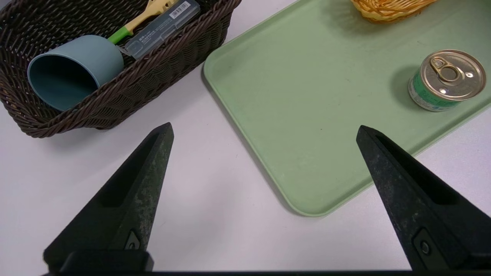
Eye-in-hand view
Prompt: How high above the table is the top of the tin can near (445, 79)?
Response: 0.038 m

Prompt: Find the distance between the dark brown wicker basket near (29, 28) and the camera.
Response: 0.328 m

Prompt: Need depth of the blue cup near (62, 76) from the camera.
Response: 0.308 m

